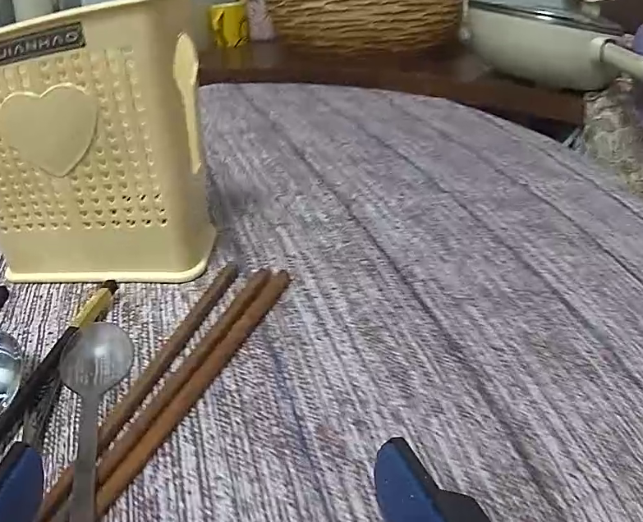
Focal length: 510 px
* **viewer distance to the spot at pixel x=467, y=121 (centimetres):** 54.1
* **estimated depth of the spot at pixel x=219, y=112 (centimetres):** 56.4
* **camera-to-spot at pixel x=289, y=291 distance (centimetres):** 26.9
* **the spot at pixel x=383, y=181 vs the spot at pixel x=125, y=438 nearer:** spot at pixel x=125, y=438
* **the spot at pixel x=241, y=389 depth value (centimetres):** 20.9
